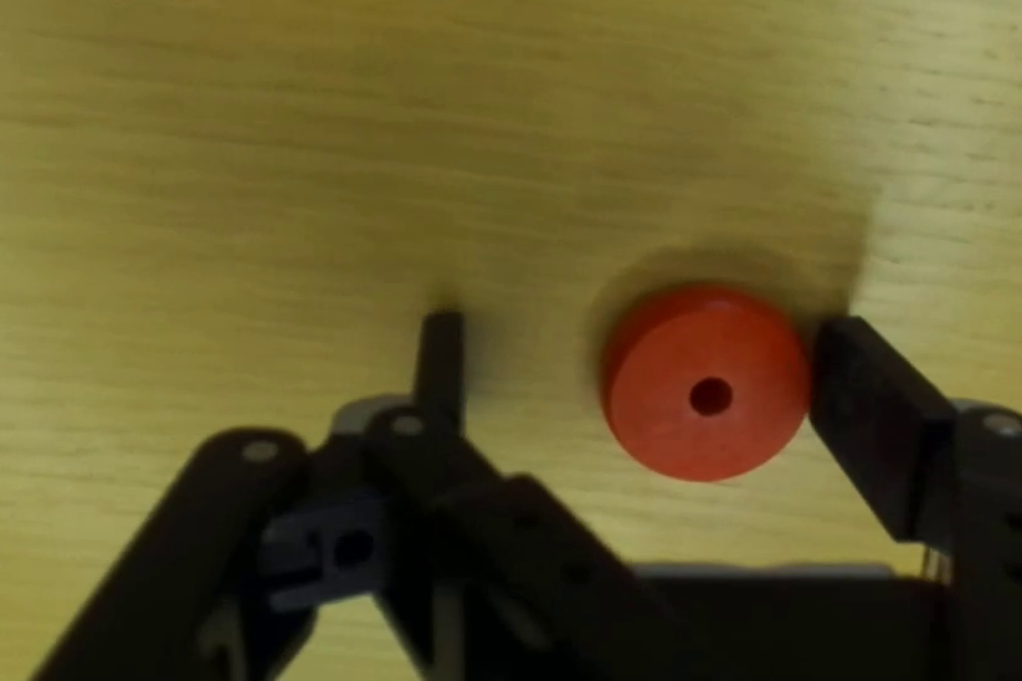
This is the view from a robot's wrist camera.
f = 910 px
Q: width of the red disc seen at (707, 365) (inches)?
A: I'd say 1.4 inches.
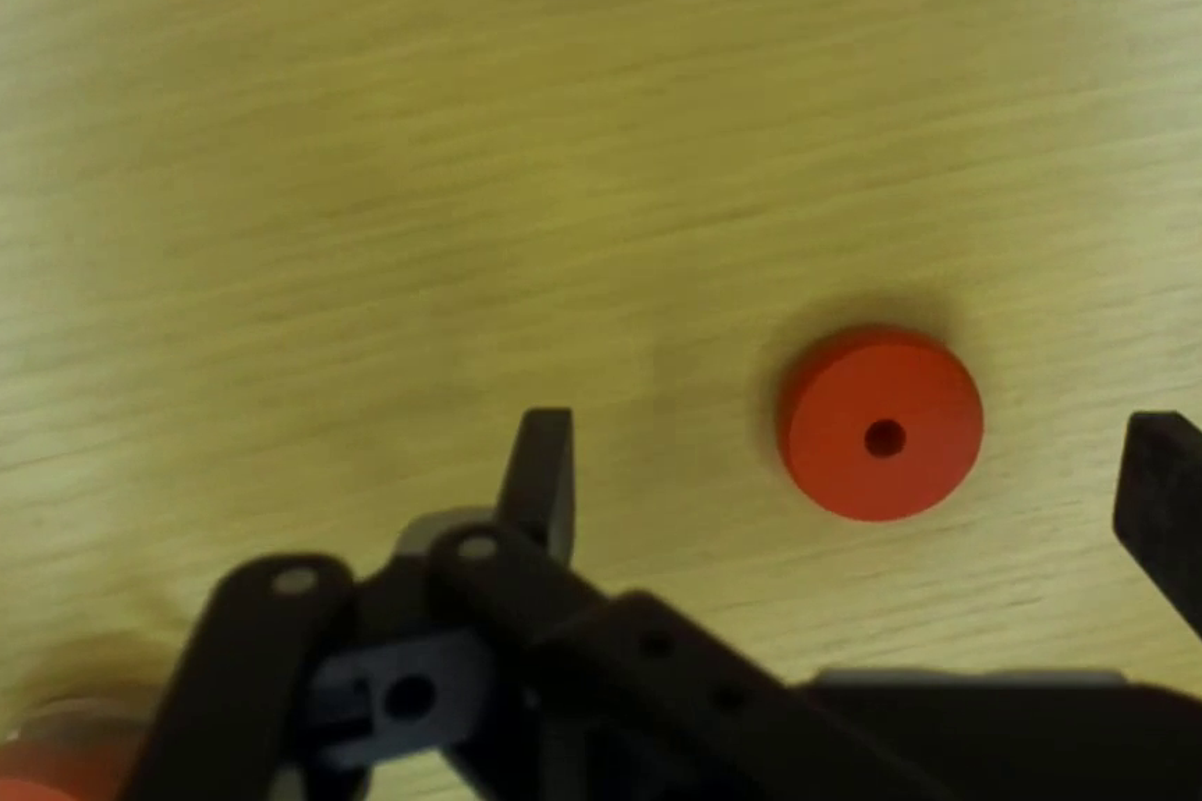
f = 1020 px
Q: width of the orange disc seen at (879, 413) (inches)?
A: I'd say 1.5 inches.
